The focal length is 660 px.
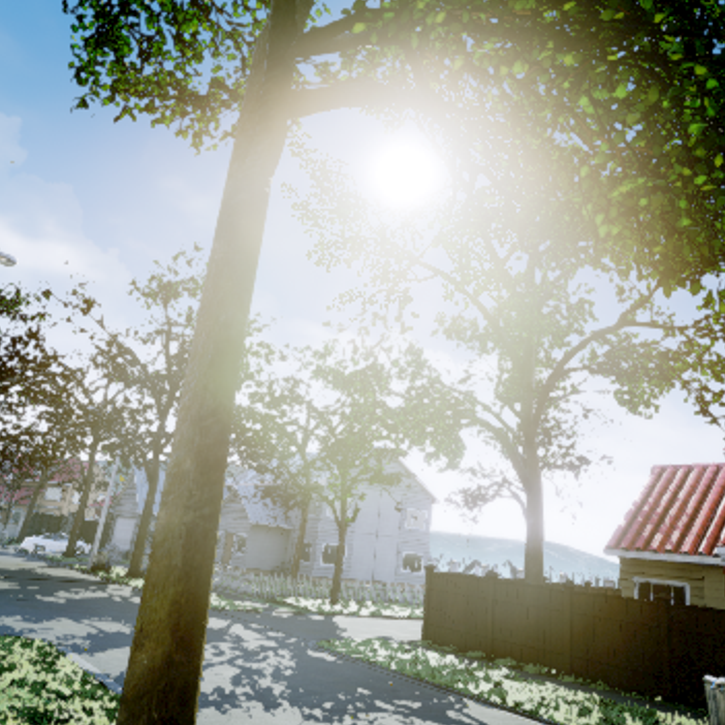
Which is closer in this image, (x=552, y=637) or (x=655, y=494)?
(x=552, y=637)

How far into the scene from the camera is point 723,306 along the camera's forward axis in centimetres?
810

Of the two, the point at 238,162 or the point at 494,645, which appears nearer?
the point at 238,162

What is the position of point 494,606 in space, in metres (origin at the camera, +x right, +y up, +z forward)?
(4.02, -7.09, 20.89)

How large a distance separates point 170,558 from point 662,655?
13.8 metres

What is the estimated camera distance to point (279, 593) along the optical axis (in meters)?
33.1

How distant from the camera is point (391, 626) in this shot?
2722cm

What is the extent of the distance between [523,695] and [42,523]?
207 ft

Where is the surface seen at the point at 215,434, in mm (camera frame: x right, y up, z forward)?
(-1610, -734, 7589)

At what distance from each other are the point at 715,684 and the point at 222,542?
41905 millimetres

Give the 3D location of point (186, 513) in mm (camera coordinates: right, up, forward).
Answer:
(-1825, -1511, 7314)

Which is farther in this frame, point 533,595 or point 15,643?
point 533,595

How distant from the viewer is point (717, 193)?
4.97m

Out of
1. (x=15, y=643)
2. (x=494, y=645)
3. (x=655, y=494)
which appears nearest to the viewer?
(x=15, y=643)

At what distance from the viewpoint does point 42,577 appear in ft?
107

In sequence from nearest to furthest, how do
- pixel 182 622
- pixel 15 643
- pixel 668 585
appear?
pixel 182 622
pixel 15 643
pixel 668 585

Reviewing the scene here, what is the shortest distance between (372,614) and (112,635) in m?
15.4

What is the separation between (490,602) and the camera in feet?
68.8

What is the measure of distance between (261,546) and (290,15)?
44.2 meters

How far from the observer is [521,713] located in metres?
13.9

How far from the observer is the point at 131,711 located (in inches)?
270

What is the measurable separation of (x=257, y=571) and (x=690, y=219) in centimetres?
4434

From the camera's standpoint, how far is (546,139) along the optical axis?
12.8 metres
